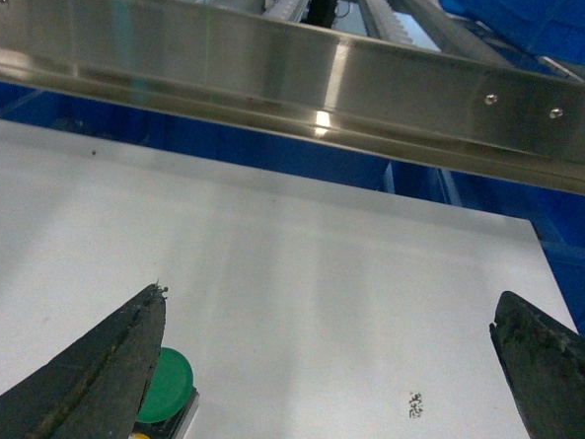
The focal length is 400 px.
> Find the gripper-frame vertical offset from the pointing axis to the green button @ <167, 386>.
Move 10.9 cm down.
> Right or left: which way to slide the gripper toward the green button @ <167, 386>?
Left!
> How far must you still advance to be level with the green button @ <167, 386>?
Something like 5.2 cm.
